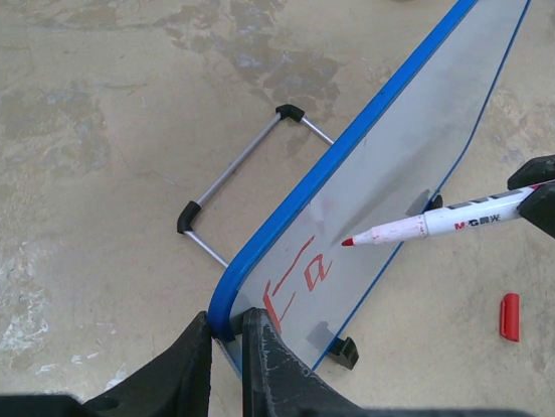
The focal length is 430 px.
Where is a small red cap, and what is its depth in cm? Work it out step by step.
Position in the image: (510, 306)
Endpoints: (509, 293), (509, 339)
Apparent size = 339 − 293 = 46 px
True size ≈ 4.1 cm
Depth = focal length × true size ÷ apparent size = 430 × 4.1 ÷ 46 = 38.3 cm
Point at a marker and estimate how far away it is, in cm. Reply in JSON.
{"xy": [487, 211], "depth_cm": 15.0}
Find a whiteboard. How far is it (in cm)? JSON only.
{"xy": [297, 276], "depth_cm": 16.3}
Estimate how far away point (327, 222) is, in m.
0.161
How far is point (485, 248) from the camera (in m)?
0.397
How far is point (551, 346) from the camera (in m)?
0.386
